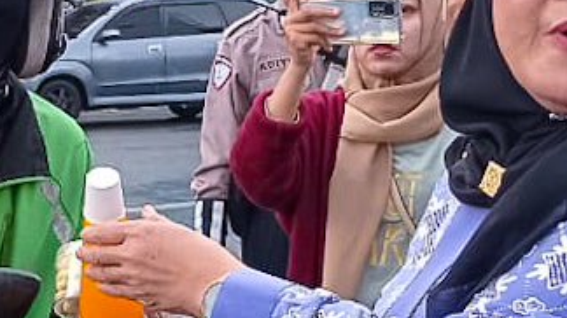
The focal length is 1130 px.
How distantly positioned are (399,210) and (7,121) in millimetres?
1195

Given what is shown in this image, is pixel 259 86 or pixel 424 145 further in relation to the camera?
pixel 259 86

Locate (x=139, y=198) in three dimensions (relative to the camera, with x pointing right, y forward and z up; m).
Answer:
(-1.12, 8.73, -0.30)

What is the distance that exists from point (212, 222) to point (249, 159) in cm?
109

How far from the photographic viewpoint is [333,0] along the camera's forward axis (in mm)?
2720

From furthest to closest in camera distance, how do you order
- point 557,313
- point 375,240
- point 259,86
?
point 259,86, point 375,240, point 557,313

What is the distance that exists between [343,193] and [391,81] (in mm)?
368

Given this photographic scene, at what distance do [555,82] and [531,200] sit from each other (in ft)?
0.52

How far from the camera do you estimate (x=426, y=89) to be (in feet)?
9.90

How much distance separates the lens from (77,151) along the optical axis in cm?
214

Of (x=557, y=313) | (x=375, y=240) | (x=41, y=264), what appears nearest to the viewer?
(x=557, y=313)

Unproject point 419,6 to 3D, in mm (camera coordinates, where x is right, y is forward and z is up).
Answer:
(373, 3103, 421)

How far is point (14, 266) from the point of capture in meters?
1.95

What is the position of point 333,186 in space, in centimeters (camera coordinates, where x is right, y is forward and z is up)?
(13, 293, -7)

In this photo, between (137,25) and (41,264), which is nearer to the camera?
(41,264)

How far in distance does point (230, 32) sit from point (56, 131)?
2.04m

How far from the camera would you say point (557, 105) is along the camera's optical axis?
1421 mm

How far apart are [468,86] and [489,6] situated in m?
0.12

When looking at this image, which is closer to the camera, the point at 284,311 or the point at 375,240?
the point at 284,311

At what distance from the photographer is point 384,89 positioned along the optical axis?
299 centimetres

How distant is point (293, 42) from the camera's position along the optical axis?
2801 millimetres

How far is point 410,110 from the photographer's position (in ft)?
9.83

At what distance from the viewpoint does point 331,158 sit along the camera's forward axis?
9.86 feet
